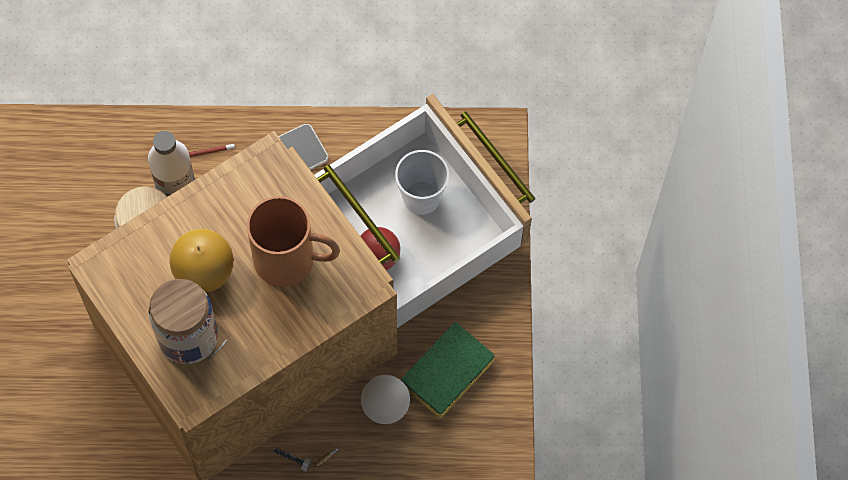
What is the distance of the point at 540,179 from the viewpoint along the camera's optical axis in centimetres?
353.4

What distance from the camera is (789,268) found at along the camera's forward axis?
6.962 ft

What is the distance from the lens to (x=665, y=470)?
3.06m

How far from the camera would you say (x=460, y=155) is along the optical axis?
8.885ft

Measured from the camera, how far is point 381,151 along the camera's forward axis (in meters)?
2.75

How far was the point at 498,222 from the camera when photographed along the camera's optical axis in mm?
2732

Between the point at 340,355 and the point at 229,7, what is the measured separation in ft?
4.27

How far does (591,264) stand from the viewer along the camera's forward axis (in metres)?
3.47

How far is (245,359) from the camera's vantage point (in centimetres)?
243.8

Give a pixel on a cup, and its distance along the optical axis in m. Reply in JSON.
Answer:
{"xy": [422, 180], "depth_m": 2.760}

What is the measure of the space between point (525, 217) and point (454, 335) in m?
0.19

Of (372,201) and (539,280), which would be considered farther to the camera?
(539,280)

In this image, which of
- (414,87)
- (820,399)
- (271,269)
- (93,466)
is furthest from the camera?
(414,87)

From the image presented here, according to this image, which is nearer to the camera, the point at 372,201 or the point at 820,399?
the point at 372,201

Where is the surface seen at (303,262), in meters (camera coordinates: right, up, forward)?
(-0.152, -0.028, 2.434)

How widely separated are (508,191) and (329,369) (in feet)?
1.18

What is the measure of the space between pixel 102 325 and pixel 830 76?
1.66m

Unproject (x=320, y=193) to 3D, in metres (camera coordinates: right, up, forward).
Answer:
(-0.135, 0.061, 2.527)

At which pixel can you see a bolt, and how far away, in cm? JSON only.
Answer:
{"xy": [300, 461], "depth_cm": 261.3}
